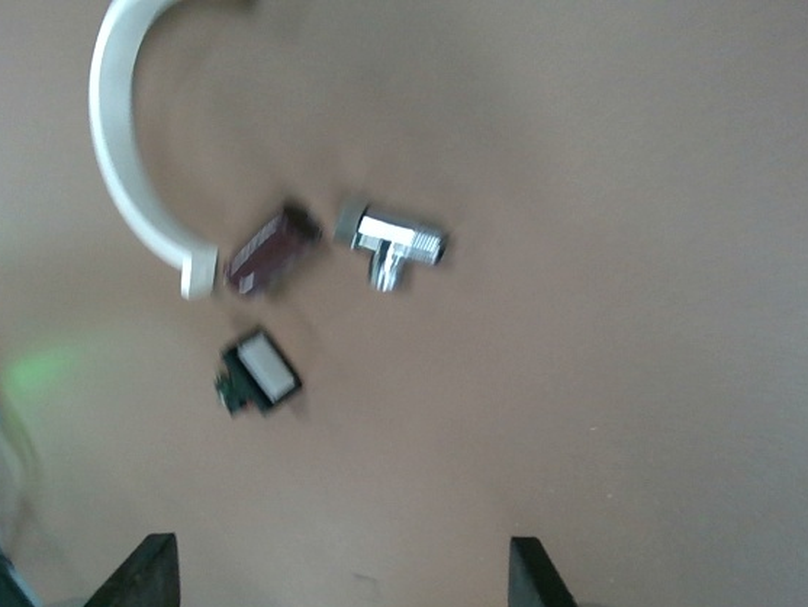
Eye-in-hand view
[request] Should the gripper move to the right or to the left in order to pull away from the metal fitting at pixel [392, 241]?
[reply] left
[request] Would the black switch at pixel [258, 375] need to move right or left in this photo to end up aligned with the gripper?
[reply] right
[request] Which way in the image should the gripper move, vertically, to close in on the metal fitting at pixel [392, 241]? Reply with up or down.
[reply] up
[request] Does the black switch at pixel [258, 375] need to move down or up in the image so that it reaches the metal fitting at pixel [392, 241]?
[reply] up
